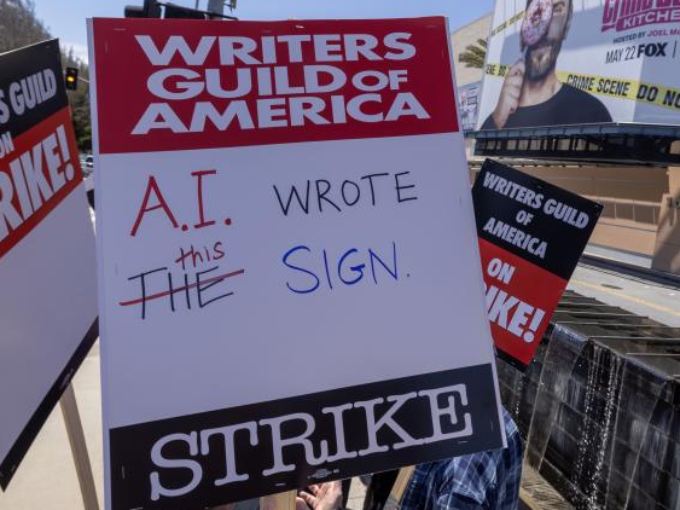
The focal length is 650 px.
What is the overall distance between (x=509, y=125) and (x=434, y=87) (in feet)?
102

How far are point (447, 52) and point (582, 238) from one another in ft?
4.03

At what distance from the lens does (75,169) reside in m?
2.10

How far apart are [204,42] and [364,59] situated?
0.41m

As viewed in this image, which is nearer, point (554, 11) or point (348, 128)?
point (348, 128)

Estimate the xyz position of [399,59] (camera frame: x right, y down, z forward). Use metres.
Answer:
(0.16, -0.54, 1.75)

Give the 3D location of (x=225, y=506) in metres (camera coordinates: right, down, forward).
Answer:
(-0.35, 0.78, 2.07)

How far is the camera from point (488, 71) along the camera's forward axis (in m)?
34.4

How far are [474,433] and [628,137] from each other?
23.9m

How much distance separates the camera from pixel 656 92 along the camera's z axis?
20.8 meters

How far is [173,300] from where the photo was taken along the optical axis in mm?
1487

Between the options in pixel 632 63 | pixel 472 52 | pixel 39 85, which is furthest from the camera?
pixel 472 52

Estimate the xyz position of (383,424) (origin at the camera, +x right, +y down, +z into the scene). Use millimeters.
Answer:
(109, 413, 1583)

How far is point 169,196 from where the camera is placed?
1.52 meters

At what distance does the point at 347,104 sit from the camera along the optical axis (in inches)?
66.8

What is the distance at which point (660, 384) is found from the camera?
11.9 ft

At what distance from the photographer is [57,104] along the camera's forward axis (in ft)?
6.62

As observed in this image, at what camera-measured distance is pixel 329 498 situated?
2445 millimetres

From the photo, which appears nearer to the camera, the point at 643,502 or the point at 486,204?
the point at 486,204

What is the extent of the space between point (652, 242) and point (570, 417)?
22120 mm

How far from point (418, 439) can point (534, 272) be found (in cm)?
142

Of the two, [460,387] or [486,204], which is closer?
[460,387]

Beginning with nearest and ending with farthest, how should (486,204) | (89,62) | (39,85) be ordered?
(89,62), (39,85), (486,204)
